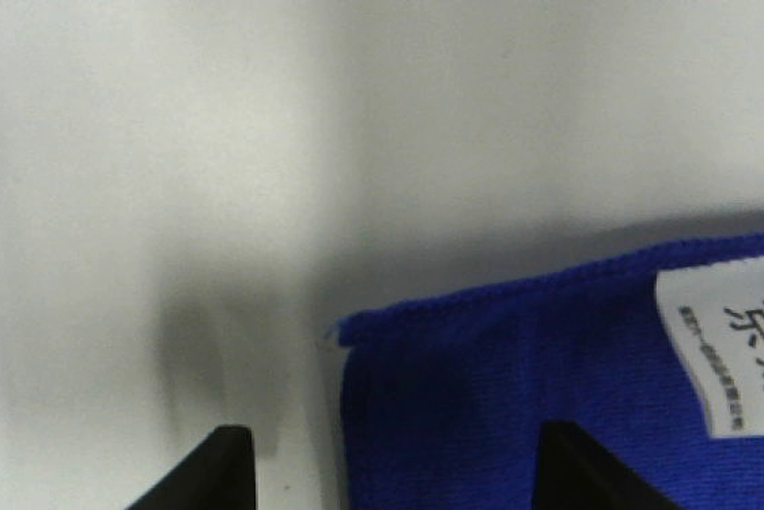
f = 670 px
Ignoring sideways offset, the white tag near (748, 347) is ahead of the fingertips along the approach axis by 1.8 cm.
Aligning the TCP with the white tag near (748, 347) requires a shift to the right.
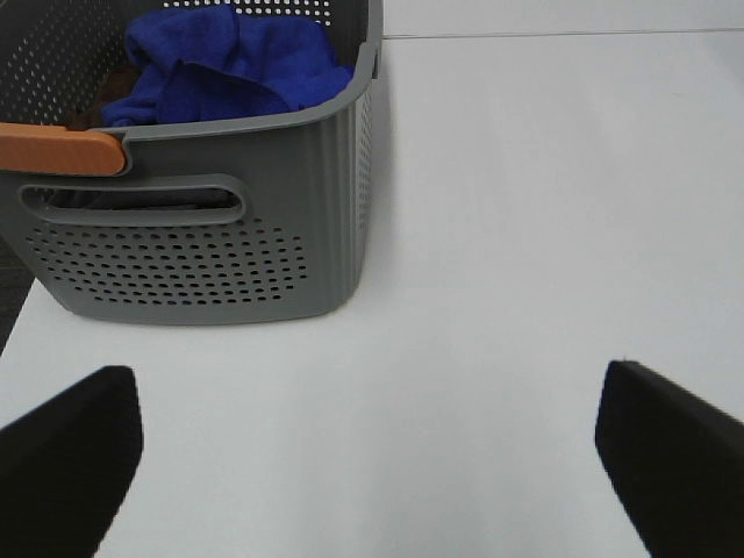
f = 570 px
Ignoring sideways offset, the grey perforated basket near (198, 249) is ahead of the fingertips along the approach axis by 22.7 cm.
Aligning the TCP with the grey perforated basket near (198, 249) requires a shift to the left.
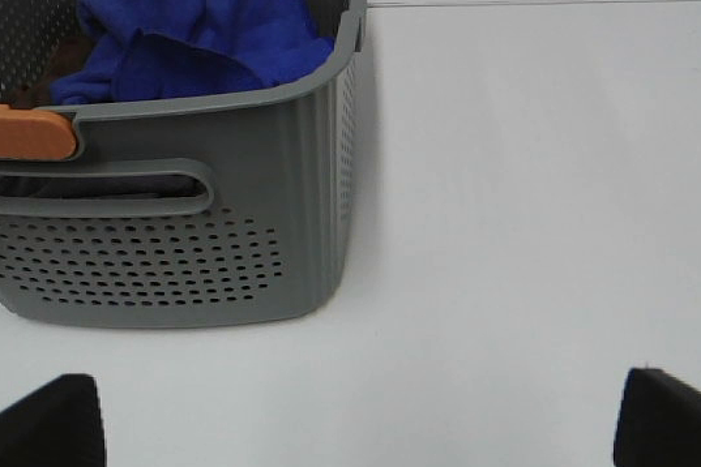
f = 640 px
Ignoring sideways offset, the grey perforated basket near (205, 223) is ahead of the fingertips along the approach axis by 22.1 cm.
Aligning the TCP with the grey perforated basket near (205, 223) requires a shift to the left.
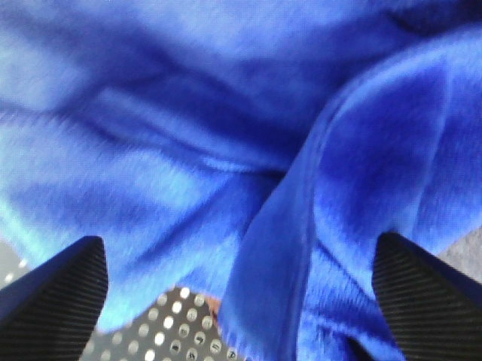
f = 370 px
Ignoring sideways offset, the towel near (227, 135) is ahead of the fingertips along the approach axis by 3.6 cm.
